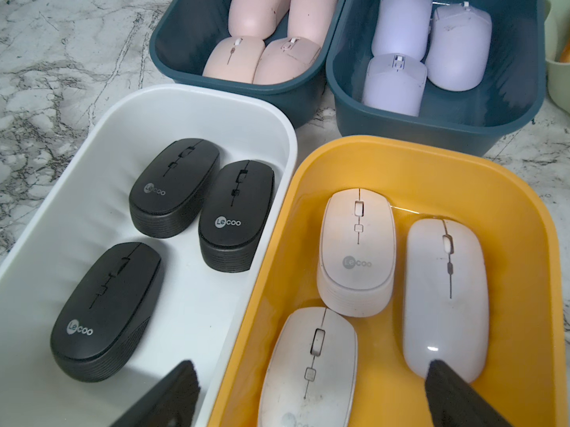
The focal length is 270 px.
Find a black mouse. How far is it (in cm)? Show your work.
Location: (101, 323)
Endpoints: (74, 289), (143, 332)
Apparent span = √((143 − 74)² + (332 − 289)²) = 81 px
Real span ≈ 5.9 cm
Distance = focal length × real span ÷ apparent span = 270 × 5.9 ÷ 81 = 19.7 cm
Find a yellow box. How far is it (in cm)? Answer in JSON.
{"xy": [429, 181], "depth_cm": 20.1}
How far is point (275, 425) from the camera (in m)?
0.158
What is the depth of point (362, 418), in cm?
18.3
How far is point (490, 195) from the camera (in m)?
0.186
